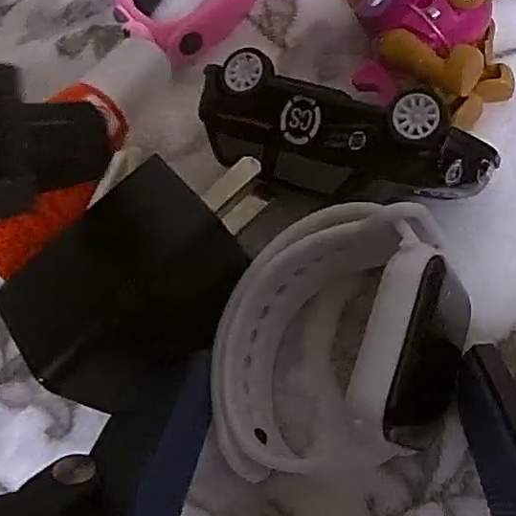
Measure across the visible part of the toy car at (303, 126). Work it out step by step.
Actual size ≈ 7.1 cm
Endpoints: (200, 102), (492, 171)
Size in pixels = √((492 − 200)² + (171 − 102)²) = 300 px
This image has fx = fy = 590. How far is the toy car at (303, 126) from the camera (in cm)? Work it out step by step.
Depth = focal length × actual size ÷ size in pixels = 590 × 7.1 ÷ 300 = 14.0 cm
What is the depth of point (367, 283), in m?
0.140
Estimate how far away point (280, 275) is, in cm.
13.0
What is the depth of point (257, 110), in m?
0.135
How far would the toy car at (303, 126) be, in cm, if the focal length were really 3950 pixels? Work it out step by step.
Depth = focal length × actual size ÷ size in pixels = 3950 × 7.1 ÷ 300 = 93.5 cm
